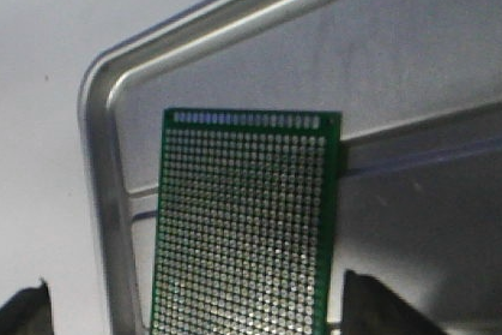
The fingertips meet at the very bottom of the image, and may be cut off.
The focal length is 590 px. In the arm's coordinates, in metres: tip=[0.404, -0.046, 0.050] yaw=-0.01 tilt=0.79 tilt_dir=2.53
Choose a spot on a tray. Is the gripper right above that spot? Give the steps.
Tray: at (119, 287)
Going straight down, the gripper lands at: (309, 295)
Offset right in the image ≈ -0.069 m
Offset up in the image ≈ -0.004 m
Image right, in the arm's axes = (cos(yaw), sin(yaw)) = (cos(-0.01), sin(-0.01)) = (1.000, -0.010)
Image up, in the arm's axes = (-sin(yaw), cos(yaw)) = (0.010, 1.000)
Move = offset right × image right + offset up × image up = -0.069 × (1.000, -0.010) + (-0.004) × (0.010, 1.000) = (-0.069, -0.003) m
Goal = tip + move = (0.404, -0.046) + (-0.069, -0.003) = (0.335, -0.049) m
Distance to move = √((-0.069)² + (-0.003)²) = 0.069 m
Lined up (within 0.02 m)? 0.069 ≥ 0.02, so no
